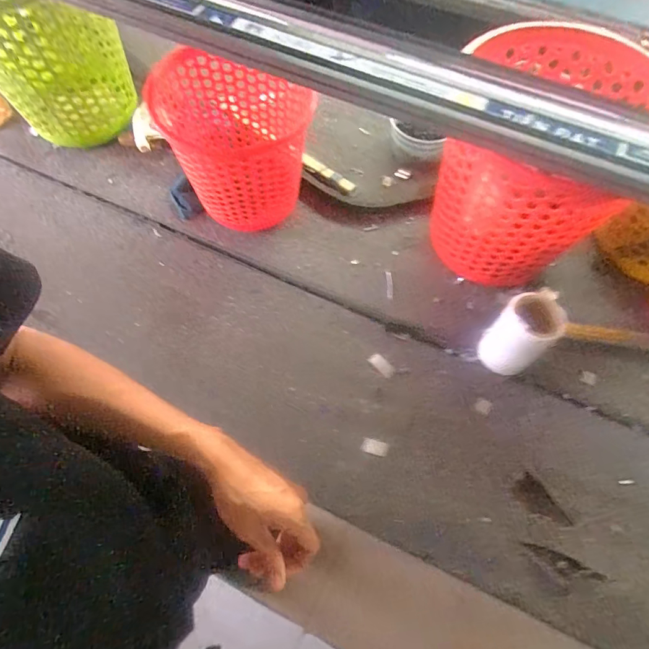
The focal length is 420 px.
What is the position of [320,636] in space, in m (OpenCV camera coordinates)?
(-0.012, 0.922, 1.230)

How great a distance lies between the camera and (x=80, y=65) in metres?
0.622

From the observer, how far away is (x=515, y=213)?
444 mm

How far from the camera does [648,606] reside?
0.452 m

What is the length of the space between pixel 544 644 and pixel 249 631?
82.7cm

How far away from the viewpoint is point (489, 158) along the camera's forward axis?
41.1 cm

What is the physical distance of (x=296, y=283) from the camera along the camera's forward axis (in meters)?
0.618

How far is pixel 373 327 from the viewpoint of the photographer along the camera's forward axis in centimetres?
59.2

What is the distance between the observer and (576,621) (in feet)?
1.471

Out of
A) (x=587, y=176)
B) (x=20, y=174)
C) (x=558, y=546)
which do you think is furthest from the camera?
(x=20, y=174)

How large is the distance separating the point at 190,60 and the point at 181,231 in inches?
9.28

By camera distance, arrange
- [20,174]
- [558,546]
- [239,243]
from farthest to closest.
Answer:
1. [20,174]
2. [239,243]
3. [558,546]

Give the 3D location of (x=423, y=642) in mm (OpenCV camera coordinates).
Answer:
(288, 922, 1208)

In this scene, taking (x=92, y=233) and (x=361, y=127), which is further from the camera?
(x=361, y=127)

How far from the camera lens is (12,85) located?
0.612 metres

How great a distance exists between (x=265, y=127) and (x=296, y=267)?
0.739ft

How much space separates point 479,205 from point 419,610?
1237 mm

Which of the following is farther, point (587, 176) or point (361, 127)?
point (361, 127)

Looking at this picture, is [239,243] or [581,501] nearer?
[581,501]

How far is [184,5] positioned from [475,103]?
321 mm

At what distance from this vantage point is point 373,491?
1.645 feet

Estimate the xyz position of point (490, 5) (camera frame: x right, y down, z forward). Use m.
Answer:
(0.475, -0.913, 1.193)

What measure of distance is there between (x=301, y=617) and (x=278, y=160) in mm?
1312
